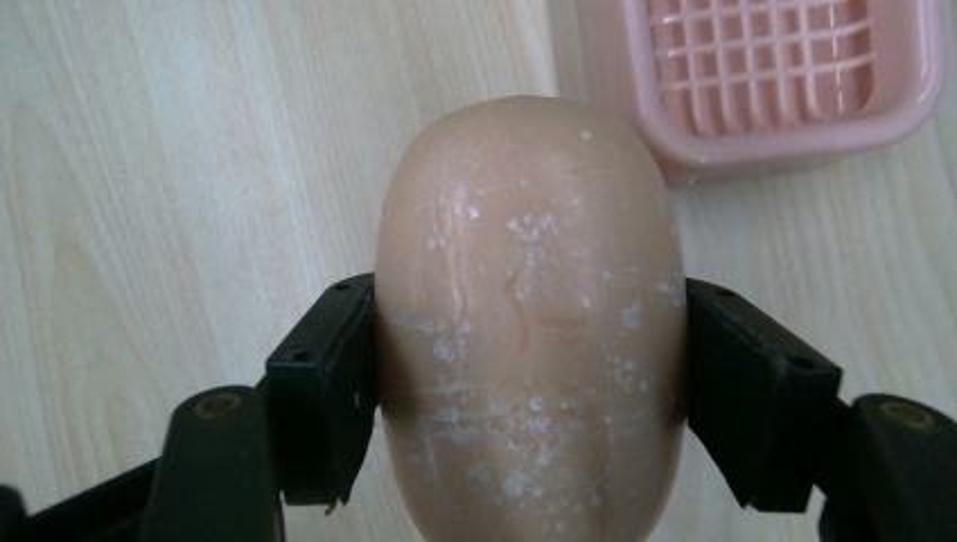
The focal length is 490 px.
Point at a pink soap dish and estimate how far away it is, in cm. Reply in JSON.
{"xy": [759, 86], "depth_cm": 12.6}
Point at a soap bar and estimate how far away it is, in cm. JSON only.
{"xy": [529, 274], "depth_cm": 7.2}
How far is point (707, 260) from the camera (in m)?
0.163
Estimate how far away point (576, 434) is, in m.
0.072
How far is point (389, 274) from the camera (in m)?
0.080
